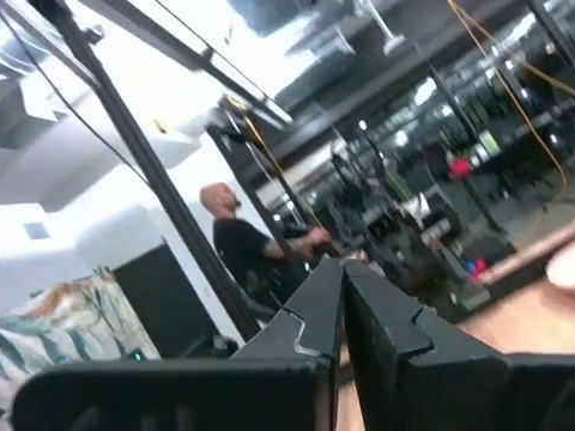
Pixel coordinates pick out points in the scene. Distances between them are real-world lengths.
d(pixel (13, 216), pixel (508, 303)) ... 14 ft
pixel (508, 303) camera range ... 2 ft
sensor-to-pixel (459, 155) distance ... 14 ft
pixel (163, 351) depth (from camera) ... 11 ft
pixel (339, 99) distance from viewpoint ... 16 ft
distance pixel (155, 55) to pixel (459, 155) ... 11 ft
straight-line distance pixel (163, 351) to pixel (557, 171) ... 16 ft
